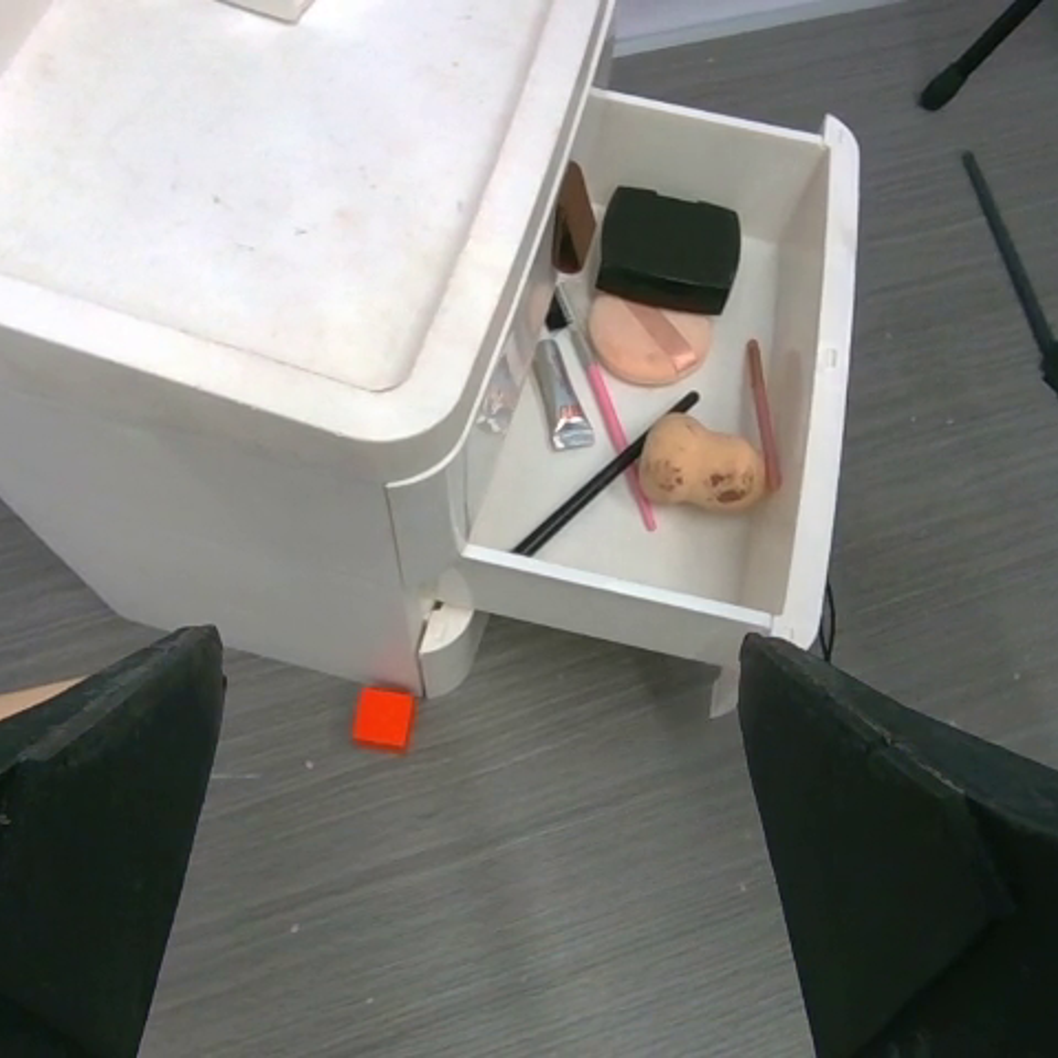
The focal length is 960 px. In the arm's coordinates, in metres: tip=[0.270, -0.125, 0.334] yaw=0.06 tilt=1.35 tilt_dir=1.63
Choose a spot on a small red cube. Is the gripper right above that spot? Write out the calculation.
Small red cube: at (386, 706)
Where the gripper would land: (467, 894)
Gap right in the image ≈ -0.038 m
Gap up in the image ≈ 0.079 m
Image right, in the arm's axes = (cos(yaw), sin(yaw)) = (cos(0.06), sin(0.06)) = (0.998, 0.060)
Image up, in the arm's axes = (-sin(yaw), cos(yaw)) = (-0.060, 0.998)
Move = gap right × image right + gap up × image up = -0.038 × (0.998, 0.060) + 0.079 × (-0.060, 0.998) = (-0.043, 0.077) m
Target = tip + move = (0.270, -0.125) + (-0.043, 0.077) = (0.227, -0.048) m
Distance to move = √((-0.043)² + 0.077²) = 0.088 m
Lined up (within 0.02 m)? 0.088 ≥ 0.02, so no
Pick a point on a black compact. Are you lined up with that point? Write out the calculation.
Black compact: at (671, 236)
Where the gripper would land: (467, 894)
Gap right in the image ≈ 0.092 m
Gap up in the image ≈ 0.280 m
Image right, in the arm's axes = (cos(yaw), sin(yaw)) = (cos(0.06), sin(0.06)) = (0.998, 0.060)
Image up, in the arm's axes = (-sin(yaw), cos(yaw)) = (-0.060, 0.998)
Move = gap right × image right + gap up × image up = 0.092 × (0.998, 0.060) + 0.280 × (-0.060, 0.998) = (0.075, 0.285) m
Target = tip + move = (0.270, -0.125) + (0.075, 0.285) = (0.345, 0.160) m
Distance to move = √(0.075² + 0.285²) = 0.295 m
Lined up (within 0.02 m)? 0.295 ≥ 0.02, so no
